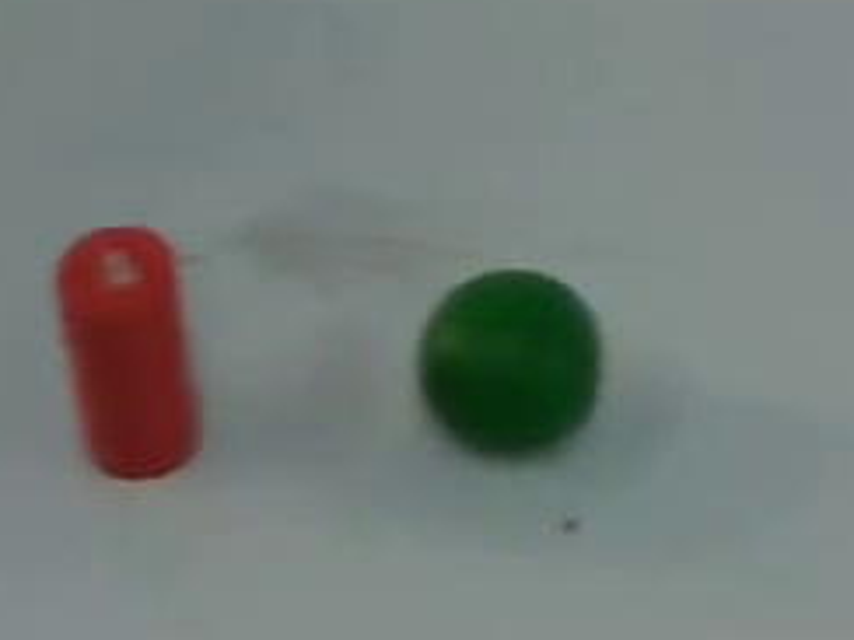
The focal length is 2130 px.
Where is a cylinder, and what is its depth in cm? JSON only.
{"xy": [127, 358], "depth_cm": 48.7}
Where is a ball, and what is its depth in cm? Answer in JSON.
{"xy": [509, 365], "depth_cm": 49.7}
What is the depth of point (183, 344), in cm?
50.1
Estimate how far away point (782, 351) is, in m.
0.539
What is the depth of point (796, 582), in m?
0.490
